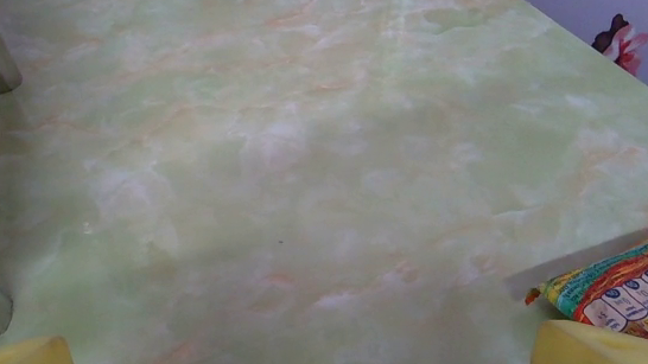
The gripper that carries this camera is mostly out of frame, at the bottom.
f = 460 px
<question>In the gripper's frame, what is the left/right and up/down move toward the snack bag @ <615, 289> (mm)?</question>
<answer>right: 102, down: 24</answer>
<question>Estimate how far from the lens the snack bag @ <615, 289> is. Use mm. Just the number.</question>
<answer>147</answer>
